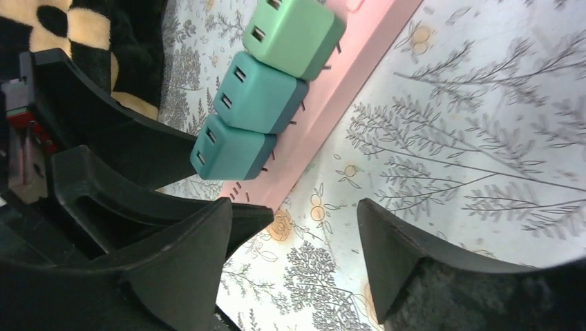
**With image rows numbered from the top starting at zero, is the row number of the turquoise plug at (261,94) smaller than that of the pink power strip at (375,17)?
A: yes
B: no**
B: no

**If the turquoise plug at (261,94) and the pink power strip at (375,17) swapped places, which way would the pink power strip at (375,17) have to move across the image, right or left?
A: right
B: left**
B: left

**Is it false or true that the turquoise plug at (261,94) lies on the side of the pink power strip at (375,17) opposite the right?
A: true
B: false**
A: true

**In OpenGL-style texture coordinates with v = 0 at the bottom of the image, which has the greater v, the turquoise plug at (261,94) or the pink power strip at (375,17)?
A: the turquoise plug
B: the pink power strip**
B: the pink power strip

